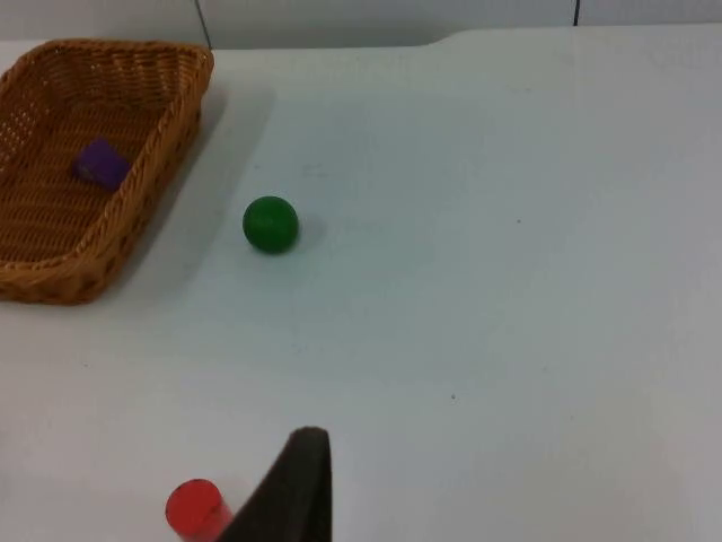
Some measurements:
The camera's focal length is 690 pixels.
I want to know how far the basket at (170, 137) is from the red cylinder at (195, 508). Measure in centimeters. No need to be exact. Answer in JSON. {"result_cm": 33}
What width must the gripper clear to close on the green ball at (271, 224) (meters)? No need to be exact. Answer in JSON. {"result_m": 0.04}
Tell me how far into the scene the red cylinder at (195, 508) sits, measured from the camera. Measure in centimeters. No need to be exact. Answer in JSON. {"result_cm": 36}
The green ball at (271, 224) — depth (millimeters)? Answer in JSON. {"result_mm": 524}
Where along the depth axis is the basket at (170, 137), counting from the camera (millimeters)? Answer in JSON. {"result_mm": 576}
